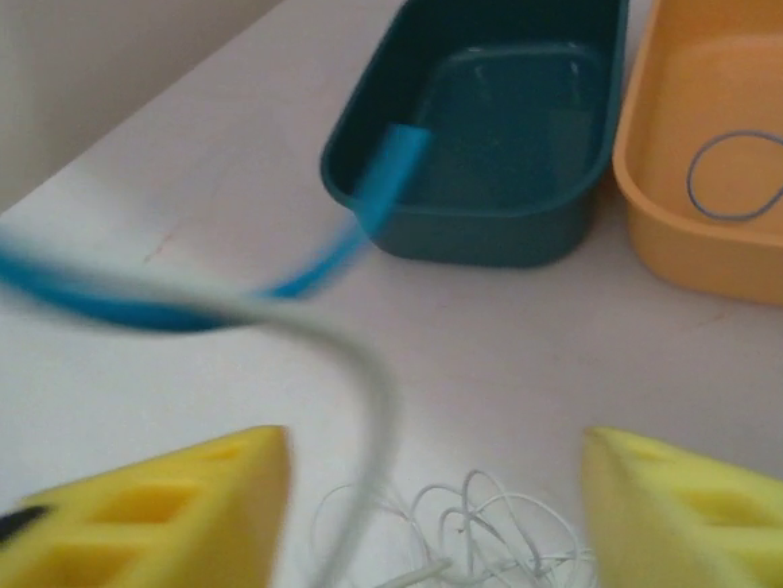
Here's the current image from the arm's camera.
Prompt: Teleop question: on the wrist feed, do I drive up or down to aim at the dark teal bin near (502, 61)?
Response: up

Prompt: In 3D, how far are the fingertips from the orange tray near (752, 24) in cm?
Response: 40.1 cm

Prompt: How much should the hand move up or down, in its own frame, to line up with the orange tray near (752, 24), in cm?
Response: up 5.7 cm

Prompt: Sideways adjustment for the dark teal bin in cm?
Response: right 5.4 cm

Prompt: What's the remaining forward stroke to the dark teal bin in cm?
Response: 39.0 cm

